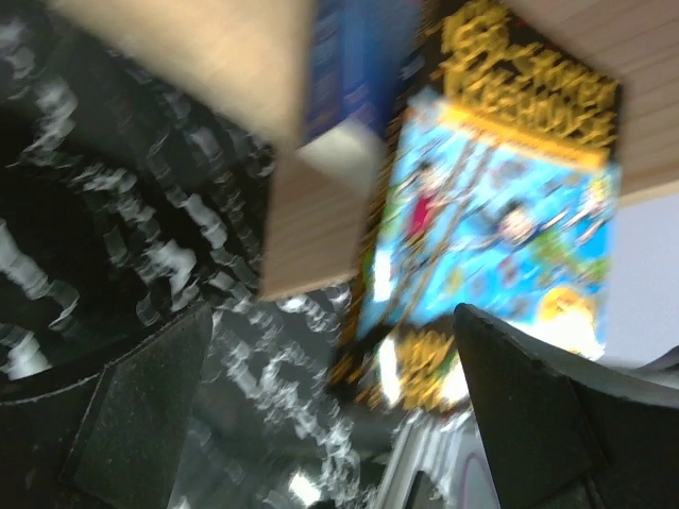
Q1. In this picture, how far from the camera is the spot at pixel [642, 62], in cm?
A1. 23.3 cm

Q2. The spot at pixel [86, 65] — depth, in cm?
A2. 33.6 cm

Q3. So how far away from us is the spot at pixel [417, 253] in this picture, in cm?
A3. 16.5 cm

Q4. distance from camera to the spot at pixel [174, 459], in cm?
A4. 11.3 cm

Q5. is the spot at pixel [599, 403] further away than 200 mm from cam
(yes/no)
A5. No

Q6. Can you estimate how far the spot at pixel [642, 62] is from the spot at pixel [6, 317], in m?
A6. 0.410 m

